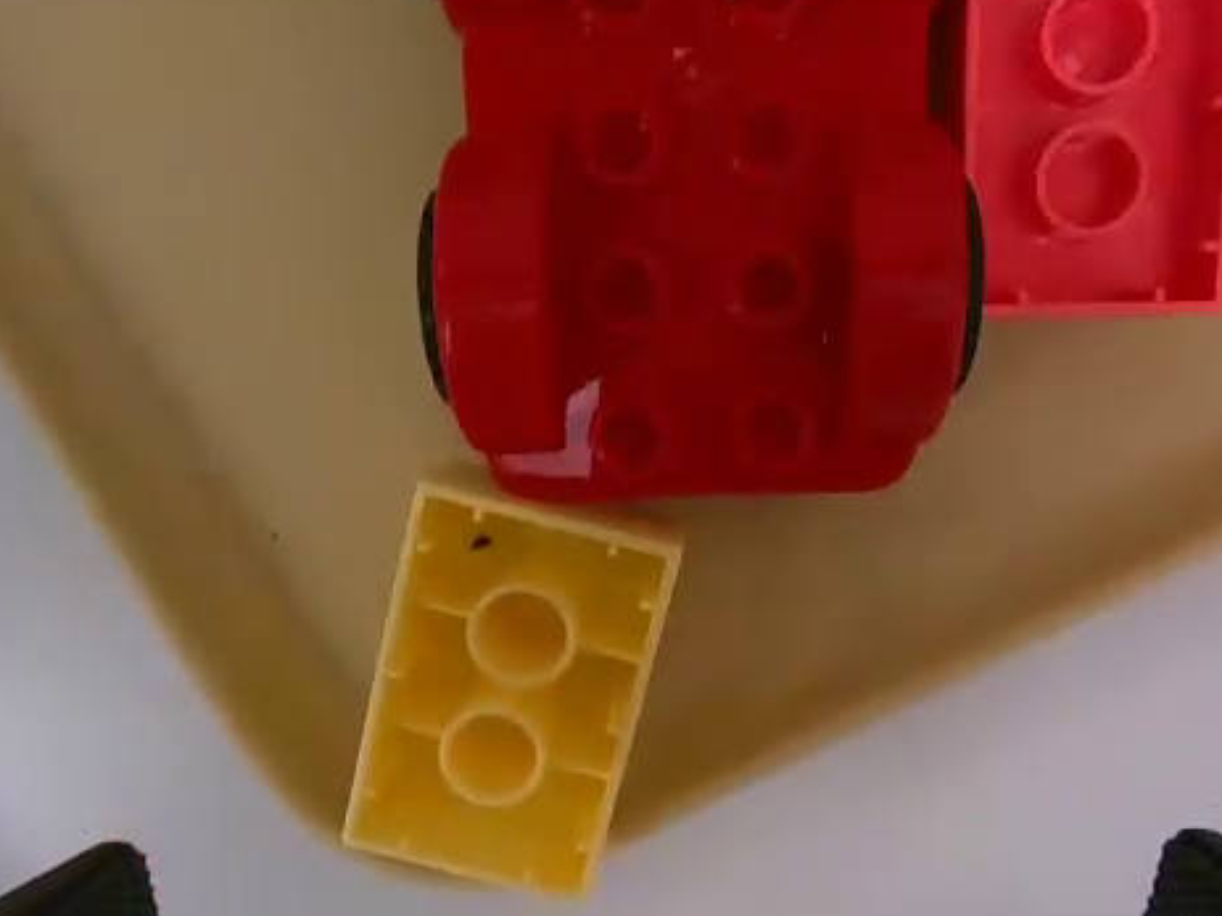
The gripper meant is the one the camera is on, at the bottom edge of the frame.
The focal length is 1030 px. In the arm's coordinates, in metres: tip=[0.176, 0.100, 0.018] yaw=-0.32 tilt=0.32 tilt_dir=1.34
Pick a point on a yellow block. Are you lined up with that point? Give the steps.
Yellow block: pixel (497, 690)
Spot straight below the gripper: (666, 708)
Gap right in the picture ≈ -0.021 m
Gap up in the picture ≈ 0.009 m
Picture right, in the arm's axes = (cos(yaw), sin(yaw)) = (cos(-0.32), sin(-0.32)) = (0.949, -0.315)
Picture up, in the arm's axes = (-sin(yaw), cos(yaw)) = (0.315, 0.949)
Move = gap right × picture right + gap up × picture up = -0.021 × (0.949, -0.315) + 0.009 × (0.315, 0.949) = (-0.017, 0.015) m
Goal = tip + move = (0.176, 0.100) + (-0.017, 0.015) = (0.159, 0.115) m
Distance to move = √((-0.017)² + 0.015²) = 0.023 m
Lined up (within 0.02 m)? 0.023 ≥ 0.02, so no
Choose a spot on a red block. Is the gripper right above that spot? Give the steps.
Red block: pixel (1099, 117)
Spot straight below the gripper: (666, 708)
Gap right in the picture ≈ 0.049 m
Gap up in the picture ≈ 0.076 m
Picture right, in the arm's axes = (cos(yaw), sin(yaw)) = (cos(-0.32), sin(-0.32)) = (0.949, -0.315)
Picture up, in the arm's axes = (-sin(yaw), cos(yaw)) = (0.315, 0.949)
Move = gap right × picture right + gap up × picture up = 0.049 × (0.949, -0.315) + 0.076 × (0.315, 0.949) = (0.070, 0.057) m
Goal = tip + move = (0.176, 0.100) + (0.070, 0.057) = (0.246, 0.157) m
Distance to move = √(0.070² + 0.057²) = 0.090 m
Lined up (within 0.02 m)? 0.090 ≥ 0.02, so no
